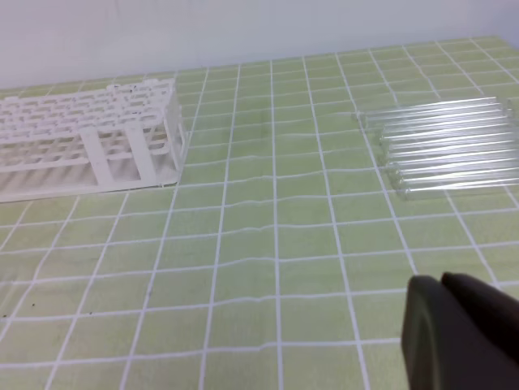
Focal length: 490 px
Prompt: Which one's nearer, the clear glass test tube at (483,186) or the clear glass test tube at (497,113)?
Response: The clear glass test tube at (483,186).

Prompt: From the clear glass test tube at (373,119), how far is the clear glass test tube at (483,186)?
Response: 15.9 cm.

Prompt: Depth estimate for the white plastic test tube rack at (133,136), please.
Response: 44.0 cm.

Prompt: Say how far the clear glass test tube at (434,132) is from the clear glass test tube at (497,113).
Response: 7.5 cm.

